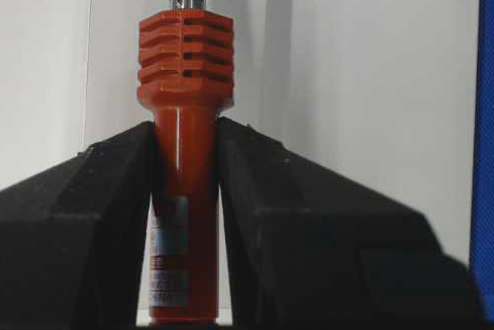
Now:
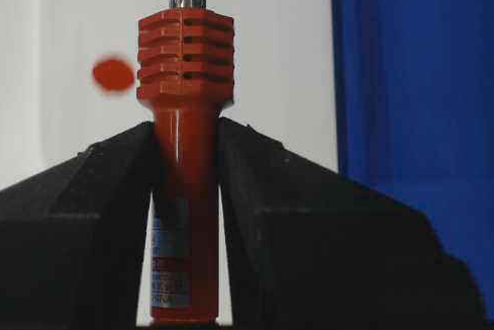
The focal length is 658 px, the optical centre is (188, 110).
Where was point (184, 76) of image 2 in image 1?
moved
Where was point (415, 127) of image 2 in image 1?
out of view
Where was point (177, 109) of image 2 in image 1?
moved
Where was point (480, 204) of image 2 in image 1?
out of view
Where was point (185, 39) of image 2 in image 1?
moved
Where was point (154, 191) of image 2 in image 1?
on the gripper
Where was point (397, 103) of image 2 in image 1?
out of view
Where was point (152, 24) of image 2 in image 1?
on the gripper
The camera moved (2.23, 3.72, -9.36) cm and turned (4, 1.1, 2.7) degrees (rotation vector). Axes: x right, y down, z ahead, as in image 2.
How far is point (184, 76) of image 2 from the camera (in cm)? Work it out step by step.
In image 1: it moved, so can't triangulate
Depth by eye ~ 15.3 cm
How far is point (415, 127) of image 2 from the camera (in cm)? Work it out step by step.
In image 1: out of view, so can't triangulate
Depth by eye ~ 32.5 cm
